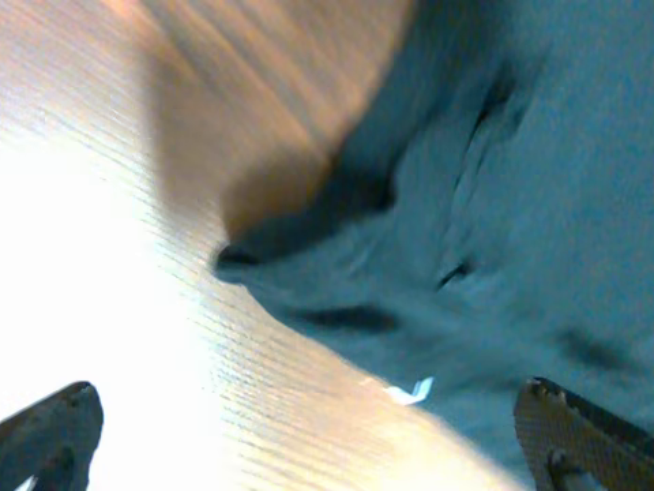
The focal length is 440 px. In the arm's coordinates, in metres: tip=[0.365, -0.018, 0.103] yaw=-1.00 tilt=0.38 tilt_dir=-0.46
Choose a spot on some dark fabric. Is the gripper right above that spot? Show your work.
Dark fabric: at (511, 250)
Going straight down, the gripper lands at: (225, 256)
Error right in the image ≈ 0.160 m
Error up in the image ≈ -0.009 m
Image right, in the arm's axes = (cos(yaw), sin(yaw)) = (cos(-1.00), sin(-1.00)) = (0.540, -0.841)
Image up, in the arm's axes = (-sin(yaw), cos(yaw)) = (0.841, 0.540)
Move = error right · image right + error up · image up = 0.160 · (0.540, -0.841) + (-0.009) · (0.841, 0.540) = (0.079, -0.139) m
Target = tip + move = (0.365, -0.018) + (0.079, -0.139) = (0.444, -0.157) m
Distance to move = √(0.079² + (-0.139)²) = 0.160 m
Lined up (within 0.02 m)? 0.160 ≥ 0.02, so no
